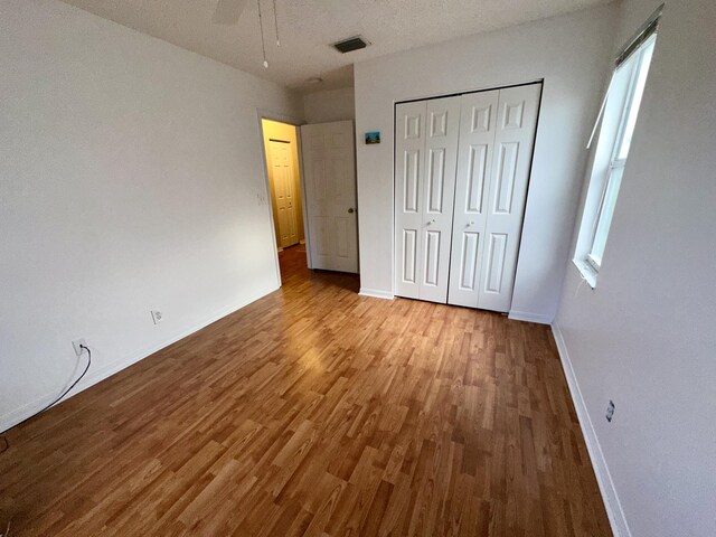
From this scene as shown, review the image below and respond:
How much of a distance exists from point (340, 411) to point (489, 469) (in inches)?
32.8

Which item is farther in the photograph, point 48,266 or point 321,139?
point 321,139

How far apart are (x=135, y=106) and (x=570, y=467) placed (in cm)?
354

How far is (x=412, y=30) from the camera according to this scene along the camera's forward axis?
7.19ft

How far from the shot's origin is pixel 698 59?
39.5 inches

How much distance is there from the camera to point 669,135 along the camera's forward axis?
112cm

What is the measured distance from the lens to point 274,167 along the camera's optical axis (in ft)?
17.2

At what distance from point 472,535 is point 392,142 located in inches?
114

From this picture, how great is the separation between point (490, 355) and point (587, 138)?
184cm

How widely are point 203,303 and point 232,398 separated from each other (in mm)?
1292

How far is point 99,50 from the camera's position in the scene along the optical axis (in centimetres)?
189

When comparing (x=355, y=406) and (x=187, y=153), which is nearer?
(x=355, y=406)

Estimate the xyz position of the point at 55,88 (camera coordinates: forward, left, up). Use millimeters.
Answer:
(1728, 1860, 1103)

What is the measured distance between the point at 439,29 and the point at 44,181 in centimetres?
292

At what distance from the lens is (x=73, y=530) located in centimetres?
117

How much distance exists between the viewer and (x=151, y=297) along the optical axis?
236 centimetres

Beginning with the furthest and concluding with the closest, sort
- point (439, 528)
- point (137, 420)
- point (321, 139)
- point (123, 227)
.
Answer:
1. point (321, 139)
2. point (123, 227)
3. point (137, 420)
4. point (439, 528)

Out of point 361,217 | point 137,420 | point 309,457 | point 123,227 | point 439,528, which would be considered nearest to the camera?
point 439,528

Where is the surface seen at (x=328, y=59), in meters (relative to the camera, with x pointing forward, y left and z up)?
(2.69, 0.28, 2.00)

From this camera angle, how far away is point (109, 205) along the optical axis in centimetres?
203

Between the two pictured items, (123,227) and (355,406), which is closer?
(355,406)

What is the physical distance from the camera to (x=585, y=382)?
1641 millimetres

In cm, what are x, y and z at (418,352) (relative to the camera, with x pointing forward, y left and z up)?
(228, -50, -69)
